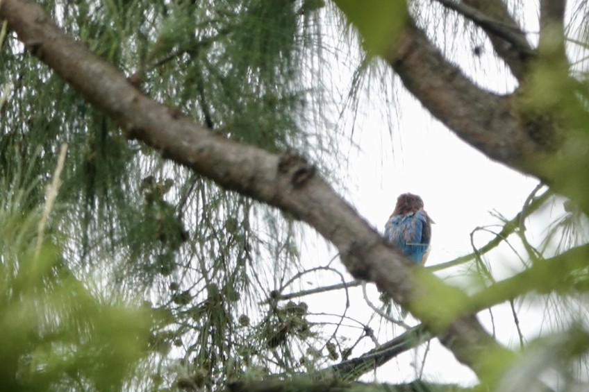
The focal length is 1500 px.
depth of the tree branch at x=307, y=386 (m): 3.42
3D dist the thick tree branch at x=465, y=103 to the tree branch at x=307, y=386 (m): 0.74
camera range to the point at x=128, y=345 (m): 2.43
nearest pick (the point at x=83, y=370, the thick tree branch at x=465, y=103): point at x=83, y=370
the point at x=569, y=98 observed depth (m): 1.95
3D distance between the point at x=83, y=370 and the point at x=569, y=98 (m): 0.96
